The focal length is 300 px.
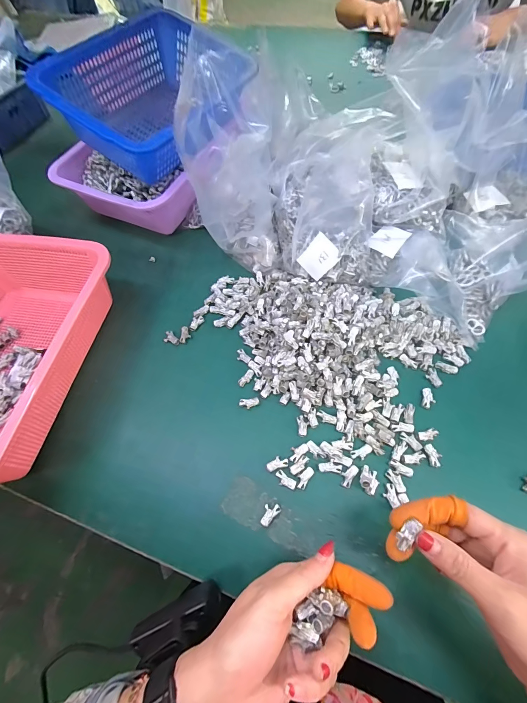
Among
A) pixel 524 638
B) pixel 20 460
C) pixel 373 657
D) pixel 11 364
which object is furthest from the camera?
pixel 11 364

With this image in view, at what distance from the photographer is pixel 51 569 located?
2.894 feet

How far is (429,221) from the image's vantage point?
0.405 meters

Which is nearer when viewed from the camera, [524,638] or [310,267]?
[524,638]

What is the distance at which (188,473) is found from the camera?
0.315 m

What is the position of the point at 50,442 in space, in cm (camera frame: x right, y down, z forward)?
(-23.3, 10.0, 33.3)

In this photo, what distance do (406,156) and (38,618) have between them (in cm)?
134.4

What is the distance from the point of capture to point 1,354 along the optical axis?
381mm

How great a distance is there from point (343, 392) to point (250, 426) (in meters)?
0.110

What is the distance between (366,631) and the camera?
8.04 inches

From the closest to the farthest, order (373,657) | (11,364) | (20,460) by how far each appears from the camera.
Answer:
(373,657) < (20,460) < (11,364)

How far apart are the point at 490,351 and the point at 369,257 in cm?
18.4

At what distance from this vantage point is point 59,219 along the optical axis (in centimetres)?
54.1

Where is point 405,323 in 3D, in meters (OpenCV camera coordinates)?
(0.168, -0.033, 0.360)

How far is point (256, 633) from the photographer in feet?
0.638

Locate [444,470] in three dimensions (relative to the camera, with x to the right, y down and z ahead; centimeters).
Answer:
(17.9, 11.7, 30.1)

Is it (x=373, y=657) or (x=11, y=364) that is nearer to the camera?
(x=373, y=657)

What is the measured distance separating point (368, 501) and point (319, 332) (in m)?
0.178

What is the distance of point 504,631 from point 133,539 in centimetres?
28.7

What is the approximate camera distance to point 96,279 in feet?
1.153

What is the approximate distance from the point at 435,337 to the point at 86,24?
1.334 metres

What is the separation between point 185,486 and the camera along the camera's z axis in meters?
0.309
